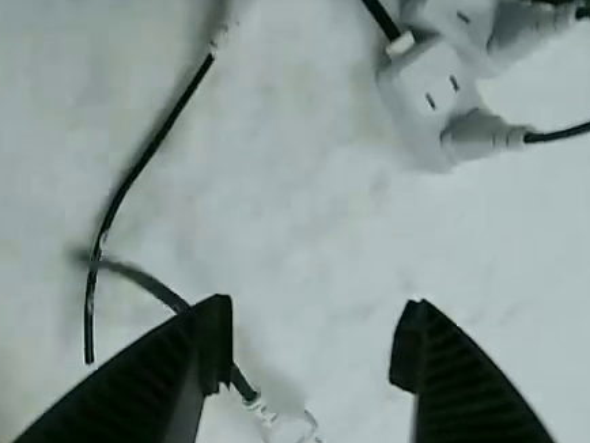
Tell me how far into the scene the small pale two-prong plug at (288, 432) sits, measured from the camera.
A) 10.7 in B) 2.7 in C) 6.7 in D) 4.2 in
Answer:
A)
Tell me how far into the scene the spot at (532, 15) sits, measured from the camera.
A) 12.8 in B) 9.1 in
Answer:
B)
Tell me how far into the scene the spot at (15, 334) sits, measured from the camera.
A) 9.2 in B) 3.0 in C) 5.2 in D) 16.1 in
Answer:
A)
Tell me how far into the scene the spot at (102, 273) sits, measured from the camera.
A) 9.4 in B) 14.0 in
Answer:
A)
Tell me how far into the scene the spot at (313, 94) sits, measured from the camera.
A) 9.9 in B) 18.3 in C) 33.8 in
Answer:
A)
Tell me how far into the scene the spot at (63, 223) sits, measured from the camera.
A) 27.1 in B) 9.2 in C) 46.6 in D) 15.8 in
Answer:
B)
